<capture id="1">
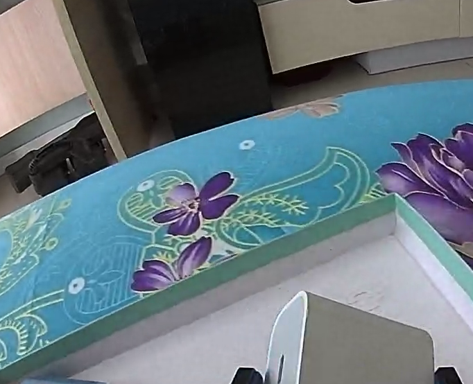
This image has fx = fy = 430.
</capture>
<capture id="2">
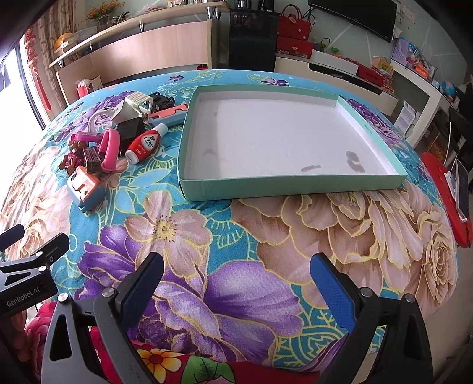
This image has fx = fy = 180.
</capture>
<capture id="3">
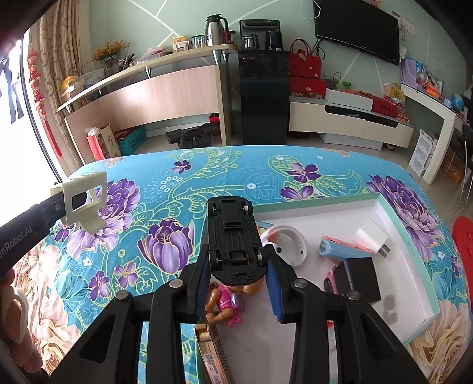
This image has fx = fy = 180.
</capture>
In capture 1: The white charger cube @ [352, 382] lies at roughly 9.1 centimeters from the camera.
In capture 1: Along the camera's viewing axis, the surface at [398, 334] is 10.3 centimeters out.
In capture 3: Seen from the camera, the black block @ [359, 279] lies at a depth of 13.2 centimeters.
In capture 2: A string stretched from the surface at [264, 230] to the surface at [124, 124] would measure 24.1 centimeters.
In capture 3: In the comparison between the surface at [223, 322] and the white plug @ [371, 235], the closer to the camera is the surface at [223, 322].
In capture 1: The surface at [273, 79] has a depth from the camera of 140.3 centimeters.
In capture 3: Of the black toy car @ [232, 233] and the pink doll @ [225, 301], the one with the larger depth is the pink doll.
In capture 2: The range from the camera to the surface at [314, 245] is 14.7 centimeters.
